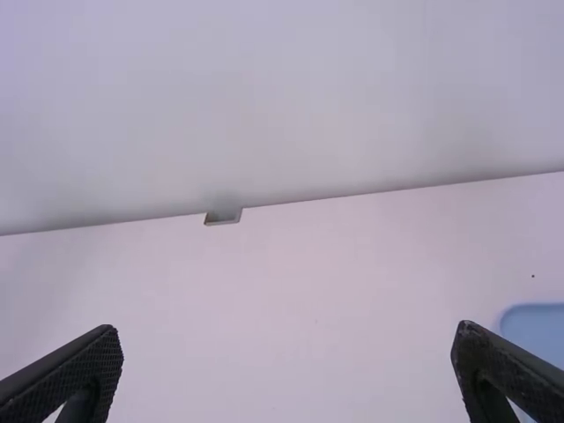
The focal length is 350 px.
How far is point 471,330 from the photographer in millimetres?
86

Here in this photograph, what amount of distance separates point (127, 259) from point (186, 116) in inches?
10.06

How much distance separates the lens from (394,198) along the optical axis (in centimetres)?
51.8

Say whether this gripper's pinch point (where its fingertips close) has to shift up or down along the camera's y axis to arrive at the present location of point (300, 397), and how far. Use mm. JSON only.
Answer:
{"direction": "down", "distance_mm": 156}

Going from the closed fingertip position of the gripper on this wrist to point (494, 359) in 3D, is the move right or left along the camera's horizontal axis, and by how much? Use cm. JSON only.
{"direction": "right", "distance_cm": 4.6}

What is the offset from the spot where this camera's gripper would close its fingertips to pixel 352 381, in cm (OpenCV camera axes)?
(7.2, 13.8, 26.4)

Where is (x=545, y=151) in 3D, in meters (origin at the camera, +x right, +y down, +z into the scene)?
(0.367, -0.090, 0.479)

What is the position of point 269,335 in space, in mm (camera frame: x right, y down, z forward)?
(-17, 144, 417)

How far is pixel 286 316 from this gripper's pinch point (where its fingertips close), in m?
0.345

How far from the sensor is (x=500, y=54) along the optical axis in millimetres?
392

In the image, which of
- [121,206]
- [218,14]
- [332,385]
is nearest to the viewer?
[332,385]

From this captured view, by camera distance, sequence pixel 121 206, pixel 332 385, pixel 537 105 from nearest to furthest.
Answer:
pixel 332 385 → pixel 537 105 → pixel 121 206

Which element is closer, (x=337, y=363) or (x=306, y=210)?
(x=337, y=363)

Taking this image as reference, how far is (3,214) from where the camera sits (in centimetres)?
69.4

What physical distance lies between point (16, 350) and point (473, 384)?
615 mm

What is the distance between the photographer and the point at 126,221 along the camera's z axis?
2.204ft

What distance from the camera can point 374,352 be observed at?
373mm

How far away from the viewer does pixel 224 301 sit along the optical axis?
46.5 cm

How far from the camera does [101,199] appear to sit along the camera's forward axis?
2.082 feet

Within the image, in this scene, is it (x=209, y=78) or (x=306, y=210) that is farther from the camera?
(x=306, y=210)

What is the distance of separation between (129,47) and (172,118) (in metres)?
0.103

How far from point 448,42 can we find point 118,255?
0.568m

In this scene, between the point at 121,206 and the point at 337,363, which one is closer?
the point at 337,363

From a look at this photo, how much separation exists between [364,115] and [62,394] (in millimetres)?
457

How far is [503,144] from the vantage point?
0.477 m

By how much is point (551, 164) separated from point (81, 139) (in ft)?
2.314

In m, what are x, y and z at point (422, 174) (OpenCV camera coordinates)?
(0.213, -0.064, 0.526)
